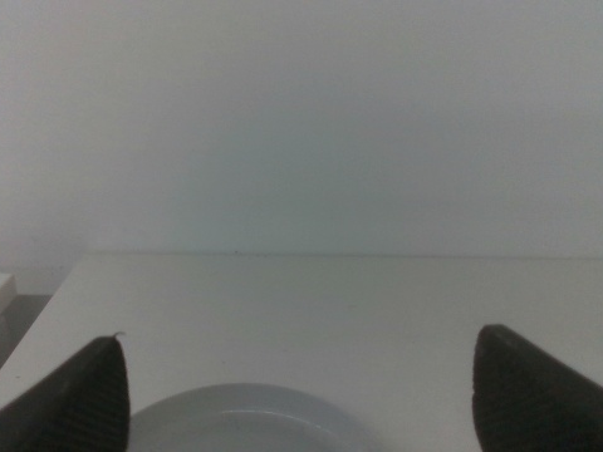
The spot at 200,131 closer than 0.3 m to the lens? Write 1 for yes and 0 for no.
0

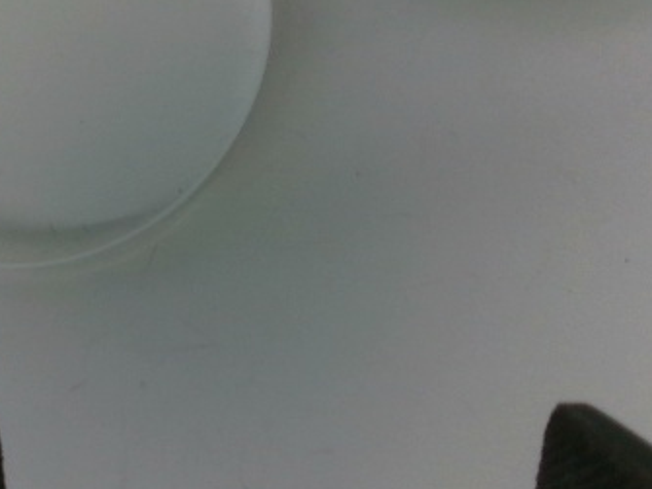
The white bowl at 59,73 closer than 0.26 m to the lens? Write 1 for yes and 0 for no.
0

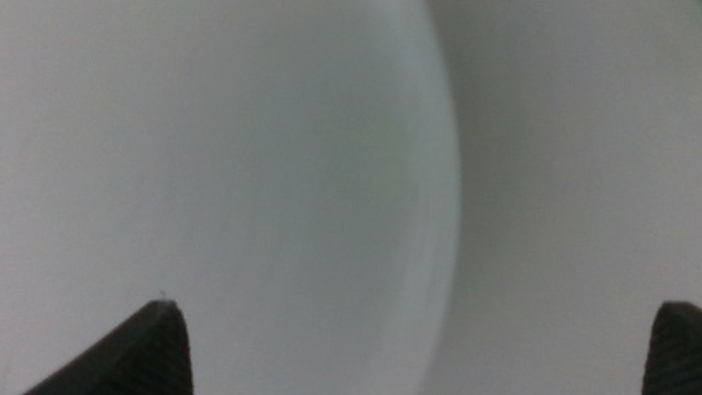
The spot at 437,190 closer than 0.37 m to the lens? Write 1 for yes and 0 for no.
1

